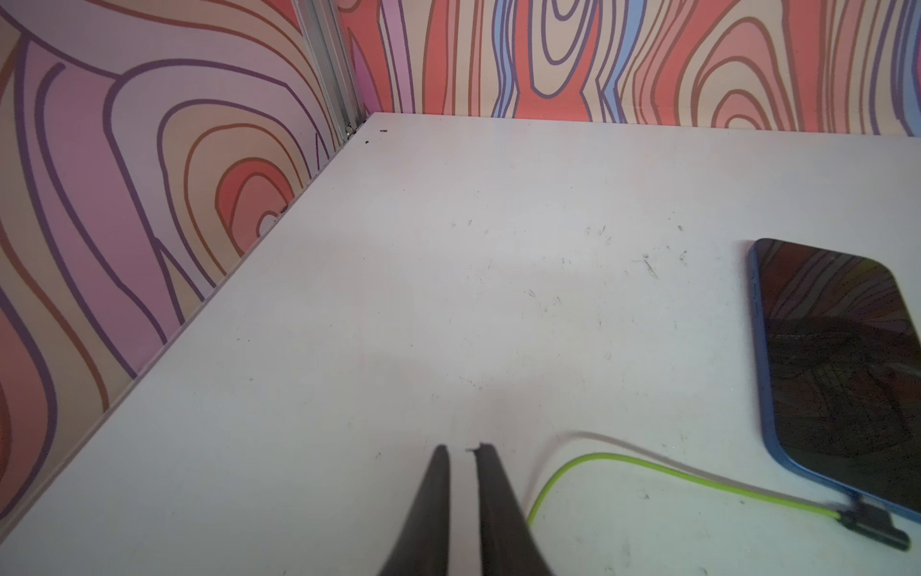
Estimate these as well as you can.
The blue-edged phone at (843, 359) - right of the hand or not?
Yes
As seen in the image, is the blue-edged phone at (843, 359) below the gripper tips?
No.
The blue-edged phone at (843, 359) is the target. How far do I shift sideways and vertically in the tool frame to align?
It's 202 mm right and 22 mm down in the gripper's frame.
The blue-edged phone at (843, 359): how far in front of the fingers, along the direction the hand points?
Something like 72 mm.
